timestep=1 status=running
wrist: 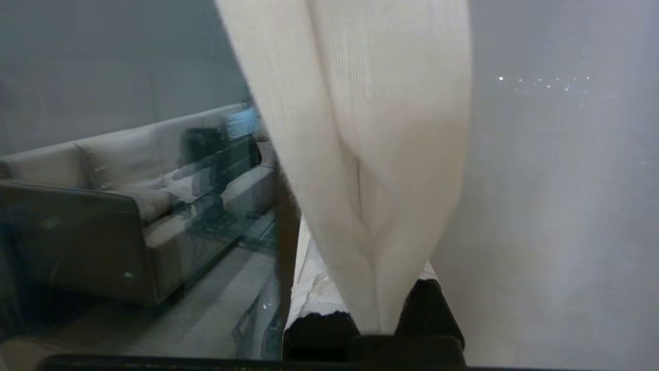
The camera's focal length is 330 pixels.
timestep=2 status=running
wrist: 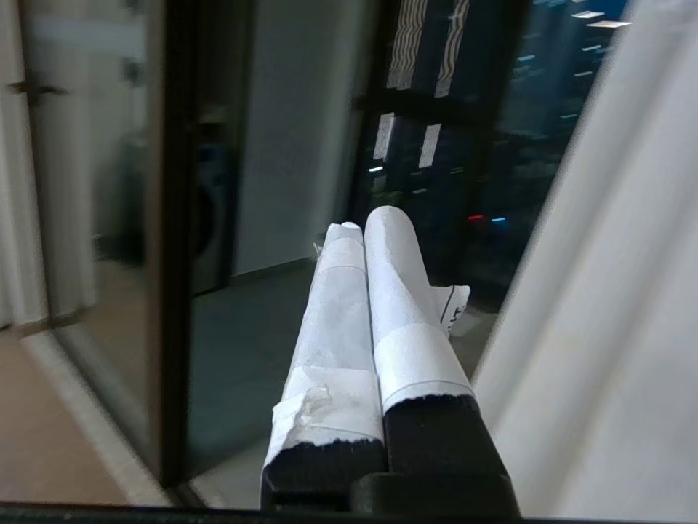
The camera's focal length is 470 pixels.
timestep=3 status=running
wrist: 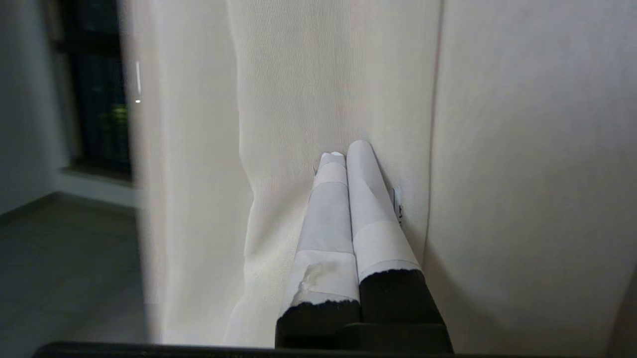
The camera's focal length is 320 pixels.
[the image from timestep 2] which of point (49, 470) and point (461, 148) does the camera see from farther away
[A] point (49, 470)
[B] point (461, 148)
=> [B] point (461, 148)
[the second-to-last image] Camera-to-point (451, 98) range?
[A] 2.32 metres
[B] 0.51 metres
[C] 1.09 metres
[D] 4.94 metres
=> [A] 2.32 metres
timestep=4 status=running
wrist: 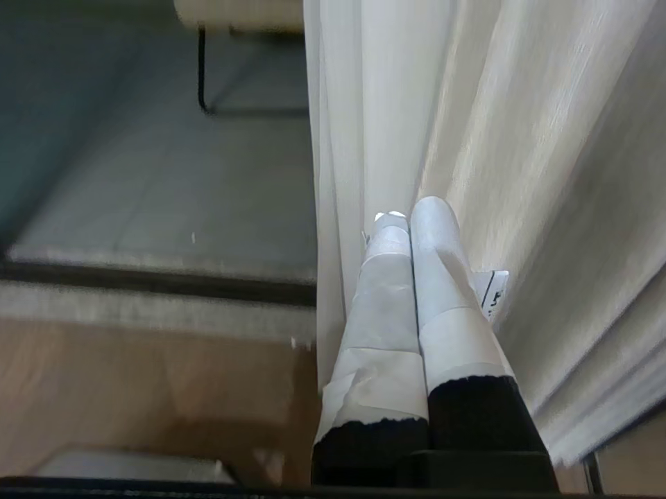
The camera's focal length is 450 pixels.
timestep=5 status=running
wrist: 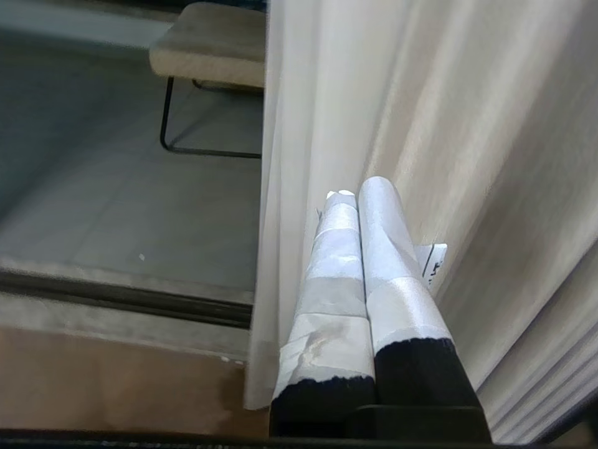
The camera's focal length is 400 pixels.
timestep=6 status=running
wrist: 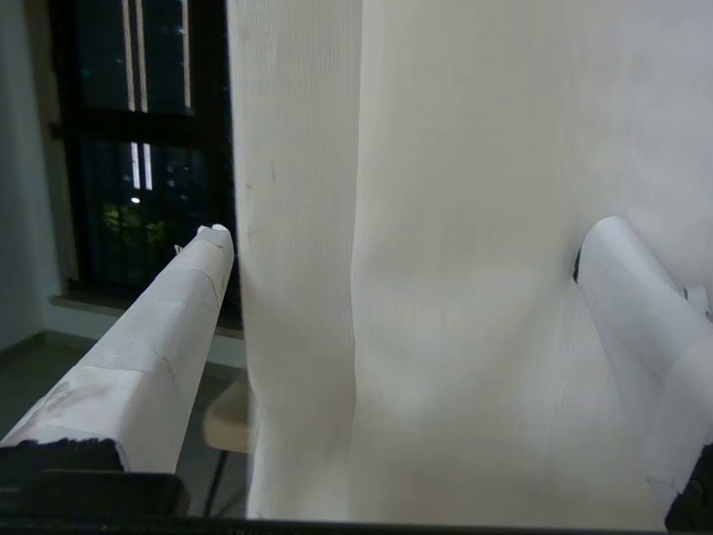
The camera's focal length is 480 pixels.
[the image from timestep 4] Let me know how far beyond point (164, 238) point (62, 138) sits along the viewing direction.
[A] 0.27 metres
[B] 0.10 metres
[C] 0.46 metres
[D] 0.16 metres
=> [A] 0.27 metres
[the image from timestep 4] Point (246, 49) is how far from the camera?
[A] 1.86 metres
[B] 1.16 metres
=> [A] 1.86 metres
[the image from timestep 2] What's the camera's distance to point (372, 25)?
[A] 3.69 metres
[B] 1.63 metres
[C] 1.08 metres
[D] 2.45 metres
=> [D] 2.45 metres
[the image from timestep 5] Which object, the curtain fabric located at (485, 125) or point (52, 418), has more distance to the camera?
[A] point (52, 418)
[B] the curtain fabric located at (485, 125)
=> [A] point (52, 418)
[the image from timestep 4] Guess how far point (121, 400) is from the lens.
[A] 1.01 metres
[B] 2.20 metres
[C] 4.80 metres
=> [A] 1.01 metres
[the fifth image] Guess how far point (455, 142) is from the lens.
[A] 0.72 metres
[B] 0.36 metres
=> [B] 0.36 metres
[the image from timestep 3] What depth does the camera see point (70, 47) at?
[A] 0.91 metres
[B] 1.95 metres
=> [B] 1.95 metres
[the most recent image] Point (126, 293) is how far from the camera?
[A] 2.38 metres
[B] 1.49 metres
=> [A] 2.38 metres
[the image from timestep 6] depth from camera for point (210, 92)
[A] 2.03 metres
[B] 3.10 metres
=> [A] 2.03 metres
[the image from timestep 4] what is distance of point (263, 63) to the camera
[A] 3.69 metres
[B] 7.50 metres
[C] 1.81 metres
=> [C] 1.81 metres
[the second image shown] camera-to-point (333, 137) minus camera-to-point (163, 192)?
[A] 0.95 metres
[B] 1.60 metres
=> [B] 1.60 metres
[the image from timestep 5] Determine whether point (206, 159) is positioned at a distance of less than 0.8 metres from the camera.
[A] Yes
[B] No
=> [B] No
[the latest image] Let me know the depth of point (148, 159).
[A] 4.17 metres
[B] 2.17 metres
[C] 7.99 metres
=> [B] 2.17 metres
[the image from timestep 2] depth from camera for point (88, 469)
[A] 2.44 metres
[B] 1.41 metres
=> [B] 1.41 metres
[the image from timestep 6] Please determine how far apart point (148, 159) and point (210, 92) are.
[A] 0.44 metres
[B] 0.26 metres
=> [A] 0.44 metres
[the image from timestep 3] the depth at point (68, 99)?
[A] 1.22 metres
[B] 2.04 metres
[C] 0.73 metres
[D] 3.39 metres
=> [B] 2.04 metres
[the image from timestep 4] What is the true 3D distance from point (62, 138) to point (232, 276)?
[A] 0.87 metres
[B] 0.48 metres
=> [A] 0.87 metres
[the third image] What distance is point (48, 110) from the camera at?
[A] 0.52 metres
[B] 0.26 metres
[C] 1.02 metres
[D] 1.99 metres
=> [D] 1.99 metres
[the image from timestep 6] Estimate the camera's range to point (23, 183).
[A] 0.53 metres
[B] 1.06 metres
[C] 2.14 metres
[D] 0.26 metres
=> [C] 2.14 metres
